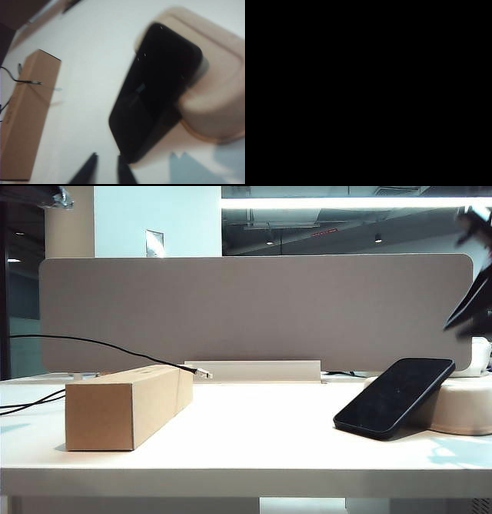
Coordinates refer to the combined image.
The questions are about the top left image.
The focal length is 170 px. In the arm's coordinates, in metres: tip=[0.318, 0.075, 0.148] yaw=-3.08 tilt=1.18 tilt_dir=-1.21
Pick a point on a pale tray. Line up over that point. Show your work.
Pale tray: pixel (214, 99)
Spot straight below the gripper: (187, 177)
Offset right in the picture ≈ 0.050 m
Offset up in the picture ≈ 0.053 m
Picture right, in the arm's axes = (cos(yaw), sin(yaw)) = (cos(-3.08), sin(-3.08)) = (-0.998, -0.062)
Picture up, in the arm's axes = (-sin(yaw), cos(yaw)) = (0.062, -0.998)
Move = offset right * picture right + offset up * picture up = 0.050 * (-0.998, -0.062) + 0.053 * (0.062, -0.998) = (-0.047, -0.056) m
Target = tip + move = (0.318, 0.075) + (-0.047, -0.056) = (0.271, 0.019) m
Distance to move = sqrt((-0.047)^2 + (-0.056)^2) = 0.073 m
Lined up already (within 0.02 m)? 0.073 >= 0.02, so no
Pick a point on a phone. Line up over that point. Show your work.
Phone: pixel (155, 90)
Spot straight below the gripper: (187, 177)
Offset right in the picture ≈ 0.002 m
Offset up in the picture ≈ 0.073 m
Picture right, in the arm's axes = (cos(yaw), sin(yaw)) = (cos(-3.08), sin(-3.08)) = (-0.998, -0.062)
Picture up, in the arm's axes = (-sin(yaw), cos(yaw)) = (0.062, -0.998)
Move = offset right * picture right + offset up * picture up = 0.002 * (-0.998, -0.062) + 0.073 * (0.062, -0.998) = (0.003, -0.073) m
Target = tip + move = (0.318, 0.075) + (0.003, -0.073) = (0.321, 0.002) m
Distance to move = sqrt(0.003^2 + (-0.073)^2) = 0.073 m
Lined up already (within 0.02 m)? 0.073 >= 0.02, so no
